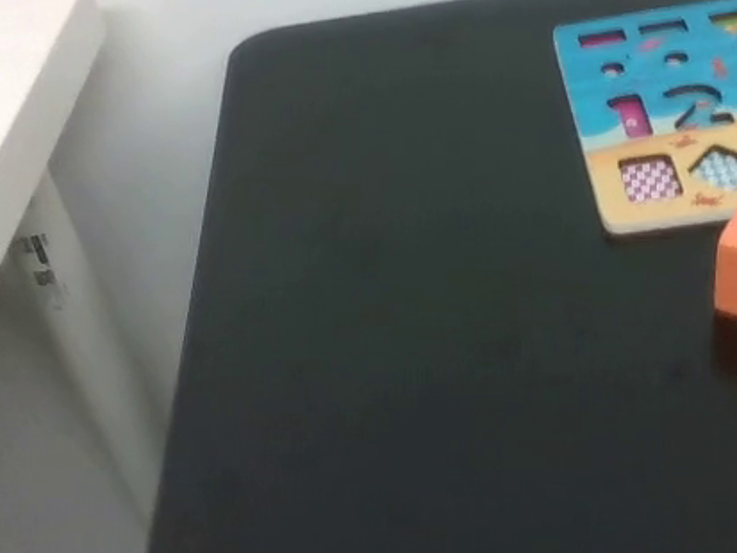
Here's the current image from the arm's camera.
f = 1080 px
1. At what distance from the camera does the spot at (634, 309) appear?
17.4 inches
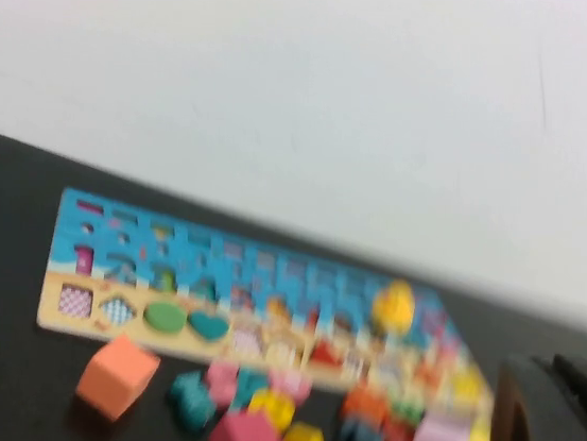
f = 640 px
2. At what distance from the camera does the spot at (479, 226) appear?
34.1 inches
